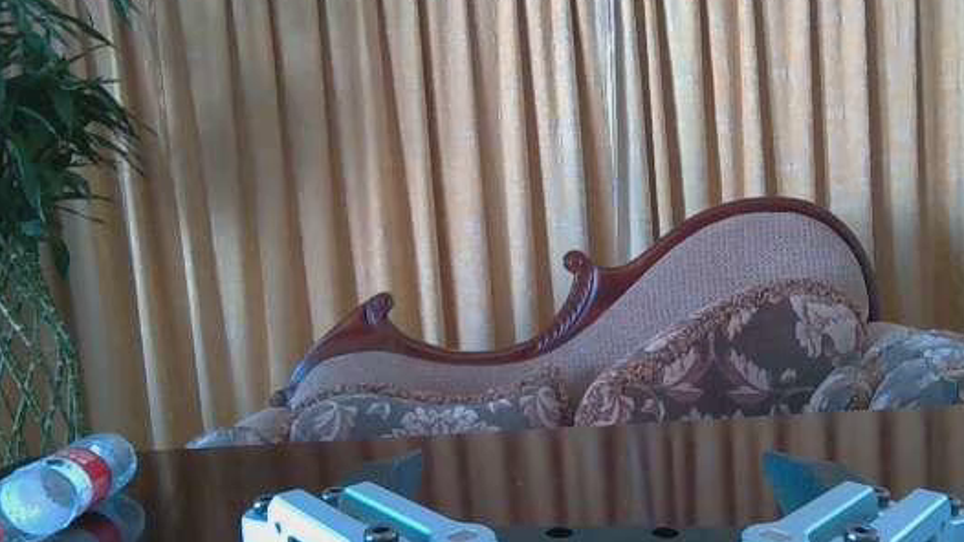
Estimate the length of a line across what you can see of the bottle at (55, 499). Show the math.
Actual size ≈ 5.9 cm
Edge pixels: (37, 462), (67, 523)
Apparent size = √((67 − 37)² + (523 − 462)²) = 68 px
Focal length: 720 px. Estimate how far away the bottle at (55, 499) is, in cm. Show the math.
Distance = focal length × actual size / apparent size = 720 × 5.9 / 68 = 62.5 cm
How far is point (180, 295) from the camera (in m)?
2.604
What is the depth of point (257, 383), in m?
2.654
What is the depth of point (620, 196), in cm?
249.2
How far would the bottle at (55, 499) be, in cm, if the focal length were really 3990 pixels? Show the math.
Distance = focal length × actual size / apparent size = 3990 × 5.9 / 68 = 346.2 cm
